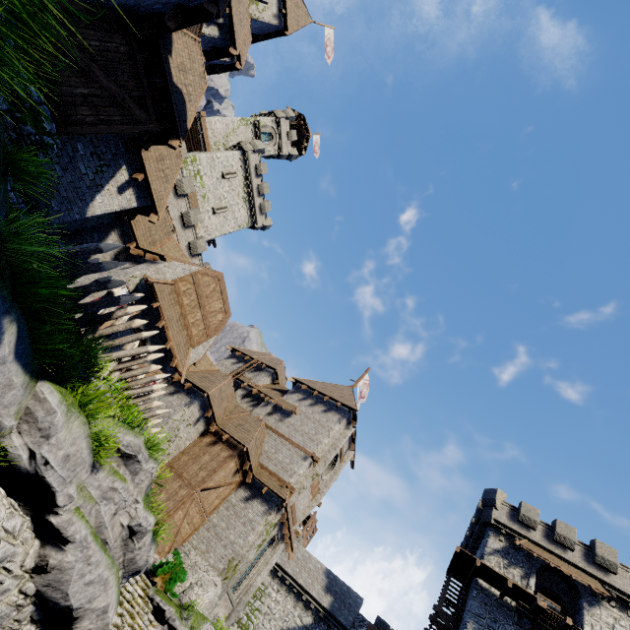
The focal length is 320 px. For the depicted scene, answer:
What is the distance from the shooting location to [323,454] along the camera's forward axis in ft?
80.7

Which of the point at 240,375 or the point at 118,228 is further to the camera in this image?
the point at 240,375

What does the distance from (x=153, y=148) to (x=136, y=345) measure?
29.4 ft

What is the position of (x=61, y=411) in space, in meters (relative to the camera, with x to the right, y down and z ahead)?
(-4.87, 1.86, 6.05)

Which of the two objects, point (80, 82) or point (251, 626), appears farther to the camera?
point (251, 626)

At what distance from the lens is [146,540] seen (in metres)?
9.93

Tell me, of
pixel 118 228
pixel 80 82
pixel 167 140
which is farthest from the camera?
pixel 118 228

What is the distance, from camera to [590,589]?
23.0 m

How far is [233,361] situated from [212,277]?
16.4 m

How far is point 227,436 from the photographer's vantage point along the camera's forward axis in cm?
2092

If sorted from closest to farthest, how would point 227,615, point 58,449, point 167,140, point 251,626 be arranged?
1. point 58,449
2. point 167,140
3. point 227,615
4. point 251,626

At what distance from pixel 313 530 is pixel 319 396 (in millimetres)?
45084

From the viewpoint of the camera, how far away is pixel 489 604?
22453 mm

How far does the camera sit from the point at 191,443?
2081cm

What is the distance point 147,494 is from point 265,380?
20.9m

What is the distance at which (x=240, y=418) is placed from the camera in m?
23.7

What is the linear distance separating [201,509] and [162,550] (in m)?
2.55

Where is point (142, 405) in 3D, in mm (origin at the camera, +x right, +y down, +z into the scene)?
(-6367, 3320, 11609)

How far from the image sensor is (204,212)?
3903 centimetres

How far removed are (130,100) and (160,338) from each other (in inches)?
432

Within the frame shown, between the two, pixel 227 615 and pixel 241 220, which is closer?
pixel 227 615

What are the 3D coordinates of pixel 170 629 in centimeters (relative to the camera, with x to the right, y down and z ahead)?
(-648, 1414, 1416)

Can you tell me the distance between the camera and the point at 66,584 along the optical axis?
7.03 m
